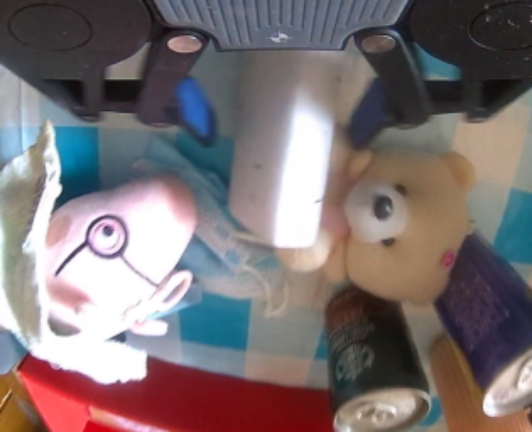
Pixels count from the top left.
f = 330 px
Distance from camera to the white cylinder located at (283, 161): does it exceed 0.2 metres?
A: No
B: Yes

A

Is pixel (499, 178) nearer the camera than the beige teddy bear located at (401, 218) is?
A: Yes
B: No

B

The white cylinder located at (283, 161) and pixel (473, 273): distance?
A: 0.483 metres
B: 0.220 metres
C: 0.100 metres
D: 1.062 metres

C

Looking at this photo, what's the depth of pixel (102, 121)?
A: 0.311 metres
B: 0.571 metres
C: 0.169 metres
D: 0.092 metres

C

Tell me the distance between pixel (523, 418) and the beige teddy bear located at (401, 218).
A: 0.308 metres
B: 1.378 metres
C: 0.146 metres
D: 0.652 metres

C

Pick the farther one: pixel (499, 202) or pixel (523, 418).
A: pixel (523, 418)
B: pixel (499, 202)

B

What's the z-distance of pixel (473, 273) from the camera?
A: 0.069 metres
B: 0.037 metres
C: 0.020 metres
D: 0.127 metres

D

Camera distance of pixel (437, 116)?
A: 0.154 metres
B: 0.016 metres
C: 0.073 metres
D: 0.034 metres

A

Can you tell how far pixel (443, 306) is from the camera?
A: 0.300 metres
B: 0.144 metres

B

